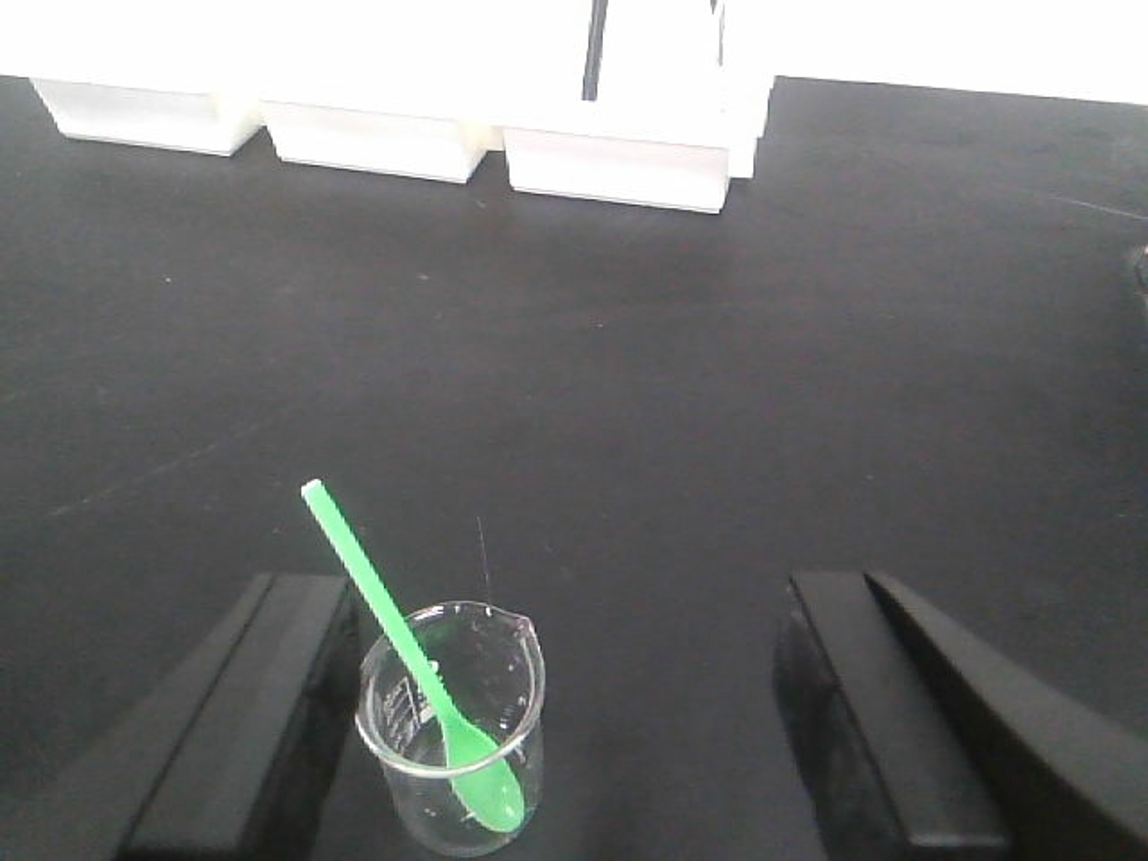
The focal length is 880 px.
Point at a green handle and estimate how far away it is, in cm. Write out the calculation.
Pixel: (316, 497)
Endpoints: (309, 483), (445, 711)
Span in pixels = √((445 − 309)² + (711 − 483)²) = 265 px
Actual span ≈ 7.1 cm
Distance = focal length × actual span / span in pixels = 880 × 7.1 / 265 = 23.6 cm
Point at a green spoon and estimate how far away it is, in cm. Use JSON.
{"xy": [488, 790], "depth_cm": 23.2}
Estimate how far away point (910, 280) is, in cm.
48.0
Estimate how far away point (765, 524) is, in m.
0.354
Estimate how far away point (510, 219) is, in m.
0.514
